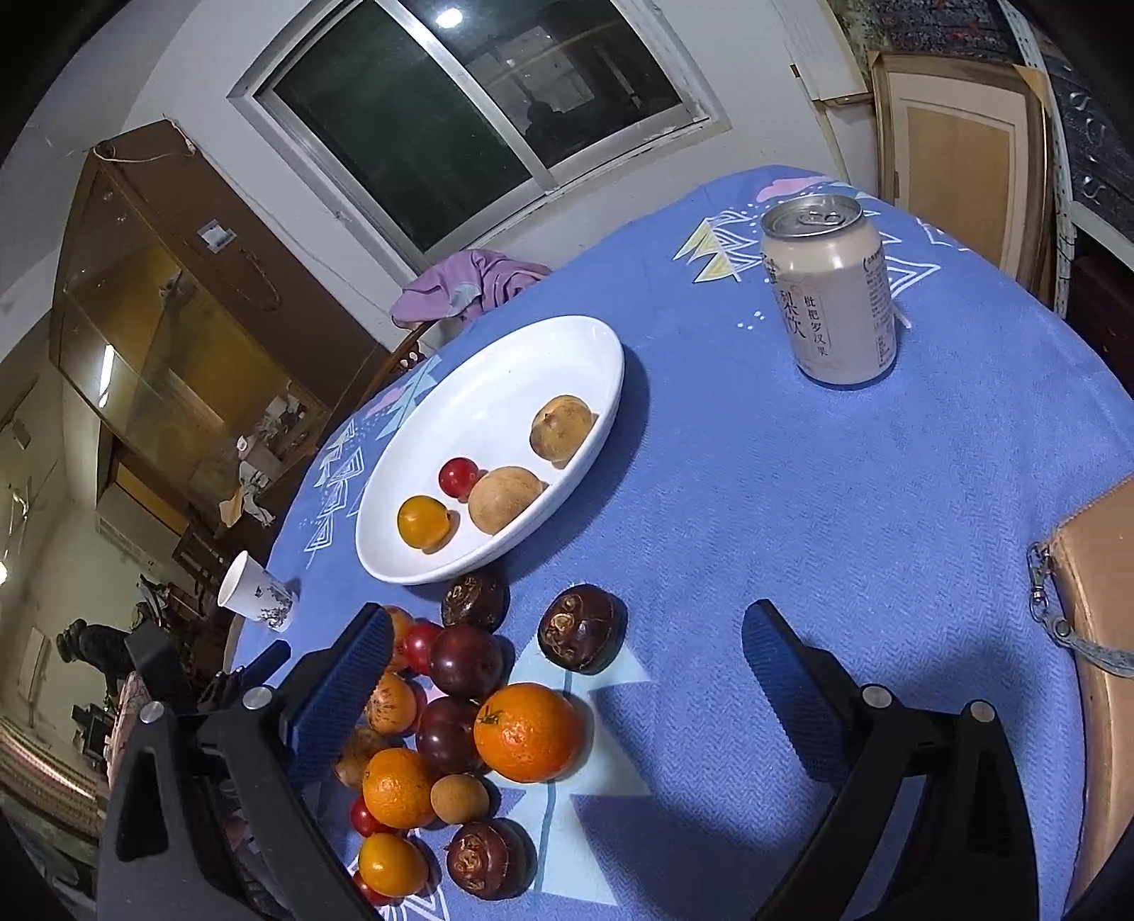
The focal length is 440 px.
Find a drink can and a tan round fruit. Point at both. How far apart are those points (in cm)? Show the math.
Drink can: pixel (824, 260), depth ≈ 14.8 cm
Tan round fruit: pixel (502, 494), depth ≈ 24.5 cm
Offset in the image plane ≈ 18.1 cm
Depth offset = 24.5 − 14.8 = 9.7 cm
Straight-line distance = √(offset in the image plane² + depth offset²) = √(18.1² + 9.7²) = 20.5 cm
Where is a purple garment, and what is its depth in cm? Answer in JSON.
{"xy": [470, 283], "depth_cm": 101.3}
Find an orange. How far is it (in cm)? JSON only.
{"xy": [525, 730], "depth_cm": 15.2}
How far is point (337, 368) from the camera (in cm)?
124.1
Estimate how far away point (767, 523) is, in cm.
18.6
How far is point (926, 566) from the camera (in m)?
0.128
